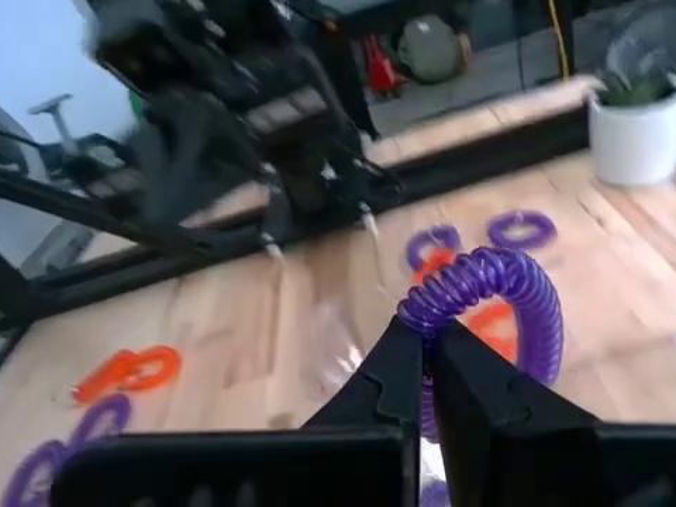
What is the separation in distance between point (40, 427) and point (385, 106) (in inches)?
116.16

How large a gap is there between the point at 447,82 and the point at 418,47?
0.298m

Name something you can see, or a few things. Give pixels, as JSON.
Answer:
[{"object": "purple coil", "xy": [492, 304]}]

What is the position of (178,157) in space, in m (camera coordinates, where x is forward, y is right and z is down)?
(0.262, -0.087, -0.053)

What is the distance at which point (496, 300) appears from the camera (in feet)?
1.117

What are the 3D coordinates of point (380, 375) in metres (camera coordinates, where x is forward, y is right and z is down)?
(0.073, 0.007, 0.019)

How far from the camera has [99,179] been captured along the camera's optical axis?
0.331 metres

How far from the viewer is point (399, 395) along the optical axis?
0.218 feet

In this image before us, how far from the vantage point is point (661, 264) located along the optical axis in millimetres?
315

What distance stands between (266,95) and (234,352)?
22.0 cm

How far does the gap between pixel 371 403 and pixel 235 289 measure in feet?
1.401

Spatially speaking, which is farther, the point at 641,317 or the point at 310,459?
the point at 641,317

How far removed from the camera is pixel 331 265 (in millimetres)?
454

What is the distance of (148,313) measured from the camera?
49.7 cm

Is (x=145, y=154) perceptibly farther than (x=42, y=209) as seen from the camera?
No

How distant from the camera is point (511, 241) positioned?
387 millimetres

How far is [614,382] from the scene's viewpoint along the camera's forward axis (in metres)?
0.259

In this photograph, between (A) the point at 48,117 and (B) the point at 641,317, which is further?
(A) the point at 48,117
